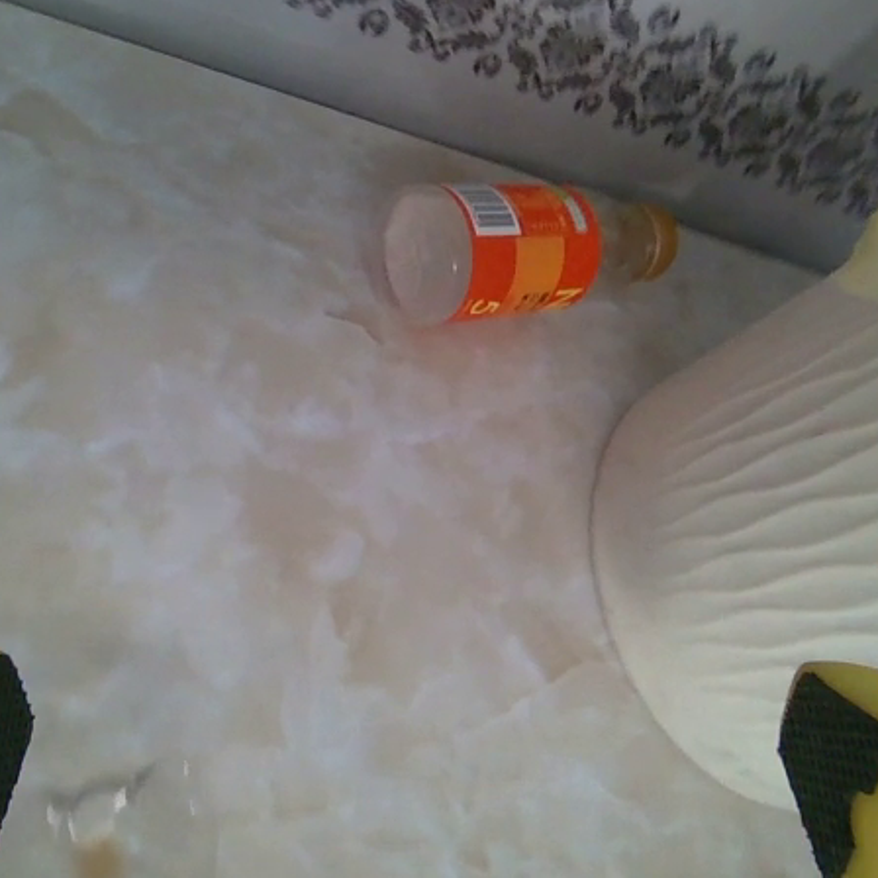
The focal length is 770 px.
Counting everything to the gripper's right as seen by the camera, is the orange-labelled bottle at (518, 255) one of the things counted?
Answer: Yes
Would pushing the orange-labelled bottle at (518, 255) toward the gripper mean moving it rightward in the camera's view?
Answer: No
